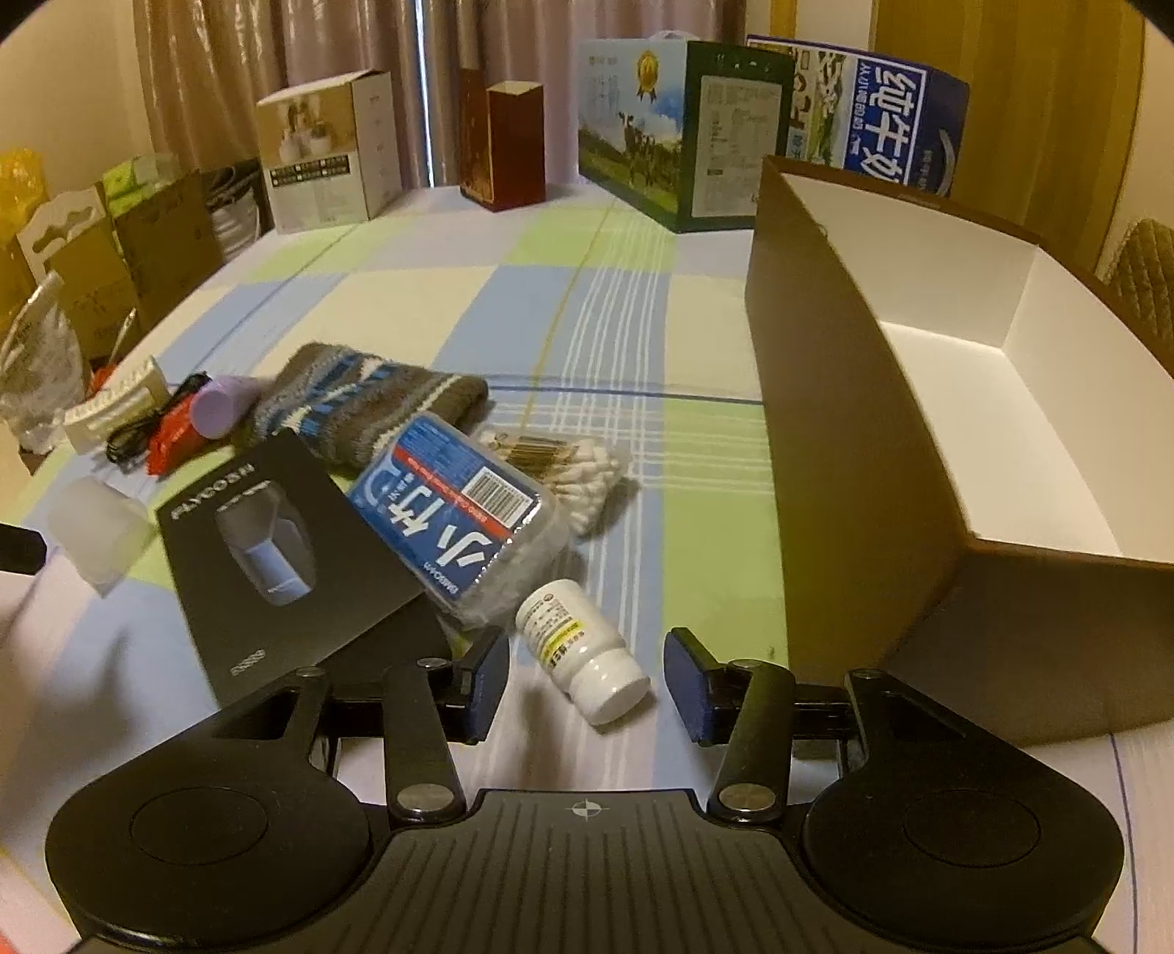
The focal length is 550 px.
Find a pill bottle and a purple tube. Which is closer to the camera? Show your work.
Pill bottle: at (585, 654), depth ≈ 17.0 cm
Purple tube: at (221, 402), depth ≈ 23.5 cm
Depths: 17.0 < 23.5
Answer: pill bottle
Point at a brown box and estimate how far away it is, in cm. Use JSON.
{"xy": [503, 140], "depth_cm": 47.4}
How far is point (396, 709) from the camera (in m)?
0.078
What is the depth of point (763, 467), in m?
0.267
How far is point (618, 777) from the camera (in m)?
0.165
